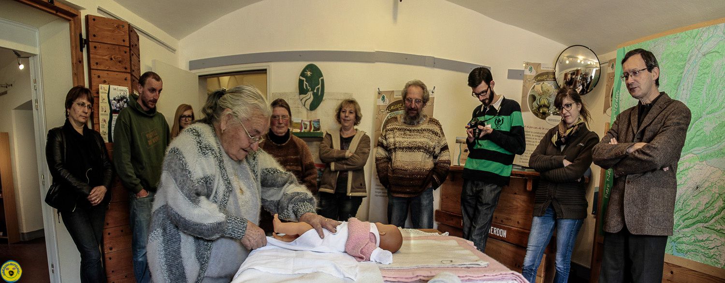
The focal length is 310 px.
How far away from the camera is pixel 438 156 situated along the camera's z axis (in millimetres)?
2824

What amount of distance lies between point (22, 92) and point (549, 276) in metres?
4.74

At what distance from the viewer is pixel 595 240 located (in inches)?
99.4

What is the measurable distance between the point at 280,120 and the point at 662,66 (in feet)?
9.36

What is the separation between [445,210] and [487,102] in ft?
4.78

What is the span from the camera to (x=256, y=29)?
399 centimetres

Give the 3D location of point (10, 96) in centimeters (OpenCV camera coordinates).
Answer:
(-283, -36, 247)

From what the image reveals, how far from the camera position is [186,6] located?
3.61 meters

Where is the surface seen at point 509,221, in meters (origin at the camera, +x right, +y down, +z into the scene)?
(1.40, 0.76, 2.92)

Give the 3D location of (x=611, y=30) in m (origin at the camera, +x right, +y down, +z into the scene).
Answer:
(2.54, -1.14, 3.14)

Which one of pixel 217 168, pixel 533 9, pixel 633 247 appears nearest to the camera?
pixel 217 168

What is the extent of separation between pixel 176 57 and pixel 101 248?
251 cm

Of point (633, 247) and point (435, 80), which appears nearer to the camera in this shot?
point (633, 247)

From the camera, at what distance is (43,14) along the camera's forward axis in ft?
8.05

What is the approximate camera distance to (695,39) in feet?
6.34

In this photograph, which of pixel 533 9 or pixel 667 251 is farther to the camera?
pixel 533 9

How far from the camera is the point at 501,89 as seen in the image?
3.93 m

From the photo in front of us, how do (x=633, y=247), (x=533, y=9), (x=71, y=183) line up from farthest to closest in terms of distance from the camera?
1. (x=533, y=9)
2. (x=71, y=183)
3. (x=633, y=247)

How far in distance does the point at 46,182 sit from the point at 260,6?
2860 millimetres

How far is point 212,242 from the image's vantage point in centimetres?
128

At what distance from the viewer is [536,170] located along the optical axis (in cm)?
244

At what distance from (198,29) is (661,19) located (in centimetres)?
509

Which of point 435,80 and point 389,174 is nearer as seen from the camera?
point 389,174
